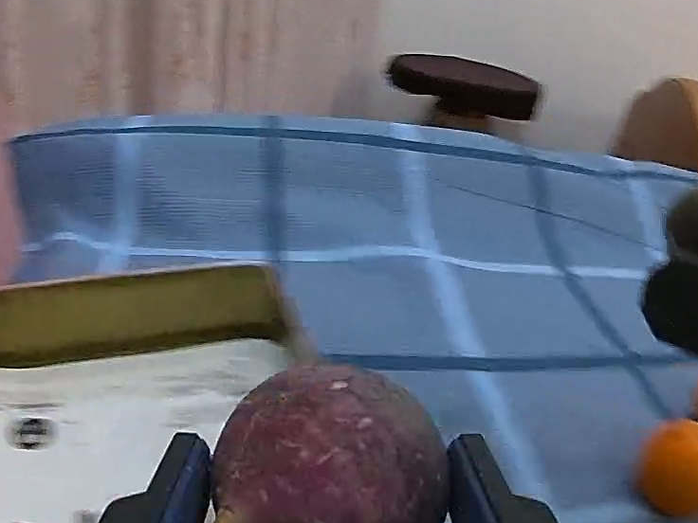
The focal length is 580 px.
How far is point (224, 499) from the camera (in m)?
0.102
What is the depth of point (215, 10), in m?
1.425
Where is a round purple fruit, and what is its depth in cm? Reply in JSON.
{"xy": [330, 472], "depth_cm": 9.8}
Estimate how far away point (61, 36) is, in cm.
103.7
